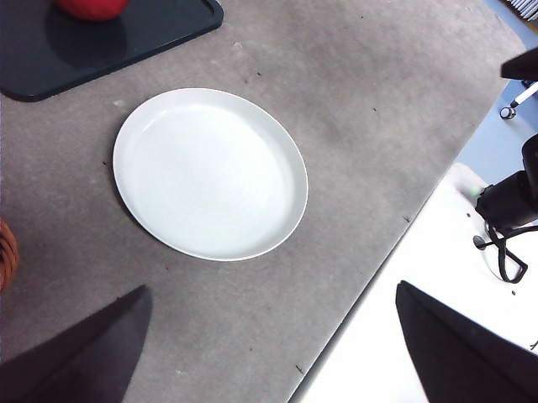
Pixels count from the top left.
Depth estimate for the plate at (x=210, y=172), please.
Roughly 14.8 in from the viewpoint.
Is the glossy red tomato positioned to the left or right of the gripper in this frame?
Left, as far as I can tell.
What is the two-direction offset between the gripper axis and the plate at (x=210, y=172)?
Shift 2.5 in left and 1.3 in down.
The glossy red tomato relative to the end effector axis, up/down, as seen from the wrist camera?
I'd say 4.4 in up.
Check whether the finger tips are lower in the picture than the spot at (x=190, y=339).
No.
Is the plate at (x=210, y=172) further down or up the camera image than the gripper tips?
The plate at (x=210, y=172) is further up in the camera image.
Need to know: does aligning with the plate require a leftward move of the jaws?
yes
